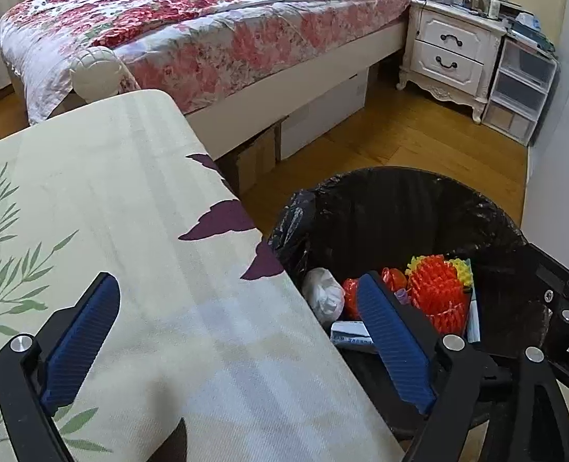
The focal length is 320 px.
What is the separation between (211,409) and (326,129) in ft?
4.366

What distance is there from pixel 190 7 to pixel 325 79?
586mm

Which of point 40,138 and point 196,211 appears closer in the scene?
point 196,211

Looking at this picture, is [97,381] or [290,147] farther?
[290,147]

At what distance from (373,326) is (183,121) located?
24.0 cm

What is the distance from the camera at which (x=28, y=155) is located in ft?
0.738

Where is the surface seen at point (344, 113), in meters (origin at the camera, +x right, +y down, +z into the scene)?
(0.282, -0.521, 1.380)

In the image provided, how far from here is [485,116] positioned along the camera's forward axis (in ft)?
4.809

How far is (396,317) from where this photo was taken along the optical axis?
3.69 inches

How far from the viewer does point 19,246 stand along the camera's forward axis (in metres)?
0.162

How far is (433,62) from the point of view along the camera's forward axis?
1432 millimetres

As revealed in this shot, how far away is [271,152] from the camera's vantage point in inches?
43.60

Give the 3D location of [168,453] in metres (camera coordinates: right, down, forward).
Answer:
(-0.044, 0.097, 0.107)

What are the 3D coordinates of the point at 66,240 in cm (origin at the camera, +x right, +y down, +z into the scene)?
(-13.6, 1.0, 17.1)

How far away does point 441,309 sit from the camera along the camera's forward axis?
252 mm

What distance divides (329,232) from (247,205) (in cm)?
76.4

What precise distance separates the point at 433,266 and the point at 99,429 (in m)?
0.275

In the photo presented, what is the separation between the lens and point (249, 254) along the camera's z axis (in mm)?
180

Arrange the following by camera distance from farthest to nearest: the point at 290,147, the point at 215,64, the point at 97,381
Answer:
1. the point at 290,147
2. the point at 215,64
3. the point at 97,381

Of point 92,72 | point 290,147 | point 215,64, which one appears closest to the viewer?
point 92,72

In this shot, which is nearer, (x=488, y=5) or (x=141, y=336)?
(x=141, y=336)

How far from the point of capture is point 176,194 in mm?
205

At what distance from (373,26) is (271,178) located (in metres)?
0.786
